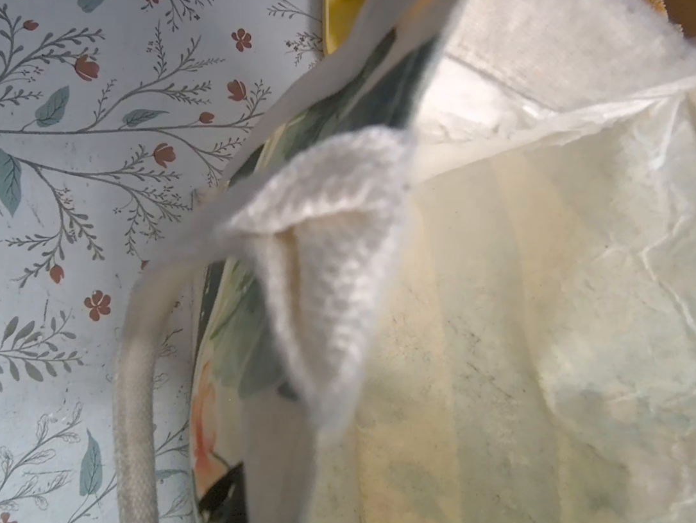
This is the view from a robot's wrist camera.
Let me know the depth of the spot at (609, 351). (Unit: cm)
Estimated at 19.6 centimeters.
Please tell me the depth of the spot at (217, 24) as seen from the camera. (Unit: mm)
The spot at (217, 24) sits about 310 millimeters away.
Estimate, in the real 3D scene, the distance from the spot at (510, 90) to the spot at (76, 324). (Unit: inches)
Best guess: 10.2 inches.
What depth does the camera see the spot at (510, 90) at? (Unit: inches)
It's roughly 4.2 inches from the lens.
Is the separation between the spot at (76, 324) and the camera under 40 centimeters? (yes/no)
yes
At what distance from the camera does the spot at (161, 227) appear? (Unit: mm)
Maybe 276 millimeters.
